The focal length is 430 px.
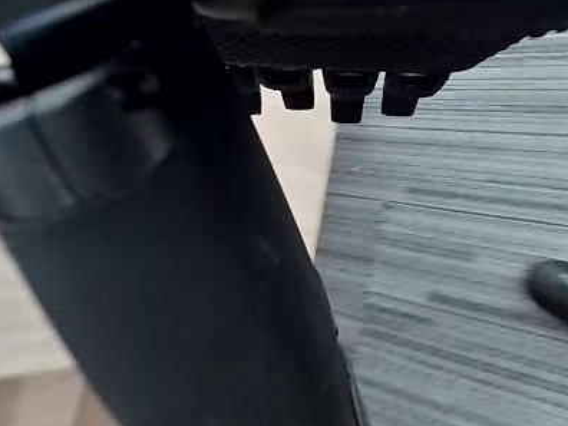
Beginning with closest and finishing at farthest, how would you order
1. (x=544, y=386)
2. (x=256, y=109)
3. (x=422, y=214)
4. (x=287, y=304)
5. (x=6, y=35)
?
(x=6, y=35) < (x=287, y=304) < (x=256, y=109) < (x=544, y=386) < (x=422, y=214)

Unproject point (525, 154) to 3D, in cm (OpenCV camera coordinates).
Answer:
(32.7, -7.9, 55.5)

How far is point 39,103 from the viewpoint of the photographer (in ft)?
0.170

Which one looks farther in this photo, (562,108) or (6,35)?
(562,108)

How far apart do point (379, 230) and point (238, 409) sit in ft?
1.976

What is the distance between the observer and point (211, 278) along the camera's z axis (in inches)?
2.68

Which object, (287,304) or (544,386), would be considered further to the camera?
(544,386)

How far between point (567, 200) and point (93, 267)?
1.977ft

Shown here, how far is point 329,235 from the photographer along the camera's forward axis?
710 mm

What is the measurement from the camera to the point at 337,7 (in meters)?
0.056

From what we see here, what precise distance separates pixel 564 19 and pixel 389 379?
2.087 feet

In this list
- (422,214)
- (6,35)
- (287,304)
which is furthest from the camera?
(422,214)

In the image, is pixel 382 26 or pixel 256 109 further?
pixel 256 109

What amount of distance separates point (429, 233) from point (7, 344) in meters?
0.495

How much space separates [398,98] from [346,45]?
0.185 ft

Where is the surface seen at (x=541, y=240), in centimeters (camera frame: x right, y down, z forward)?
(33.1, 3.5, 53.6)

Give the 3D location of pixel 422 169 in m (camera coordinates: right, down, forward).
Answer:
(0.209, -0.066, 0.632)

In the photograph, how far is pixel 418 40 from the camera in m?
0.066

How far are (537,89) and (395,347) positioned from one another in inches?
16.22

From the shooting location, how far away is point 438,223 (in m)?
0.611

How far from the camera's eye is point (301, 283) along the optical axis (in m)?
0.084

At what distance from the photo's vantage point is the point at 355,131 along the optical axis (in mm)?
705

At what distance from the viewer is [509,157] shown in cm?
56.5
